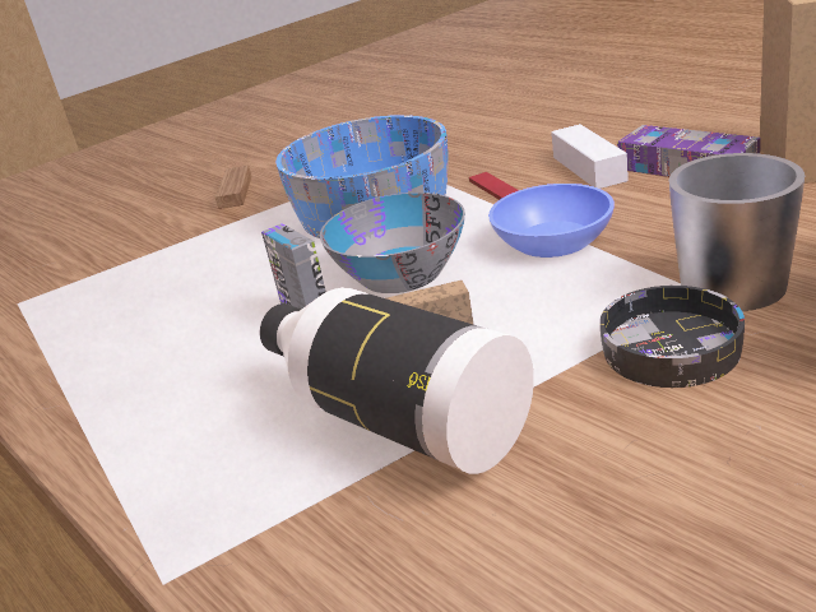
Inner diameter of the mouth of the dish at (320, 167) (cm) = 13.4
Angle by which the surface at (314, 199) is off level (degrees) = 84
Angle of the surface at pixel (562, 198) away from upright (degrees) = 29
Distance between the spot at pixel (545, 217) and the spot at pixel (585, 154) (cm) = 8.1
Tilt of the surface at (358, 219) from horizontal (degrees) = 67
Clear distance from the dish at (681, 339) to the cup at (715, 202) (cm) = 0.9
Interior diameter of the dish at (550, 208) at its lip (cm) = 8.4
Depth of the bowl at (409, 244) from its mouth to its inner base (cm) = 3.5
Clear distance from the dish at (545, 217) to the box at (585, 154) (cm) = 4.6
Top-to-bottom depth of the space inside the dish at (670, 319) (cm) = 1.6
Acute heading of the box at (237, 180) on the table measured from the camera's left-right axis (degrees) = 87
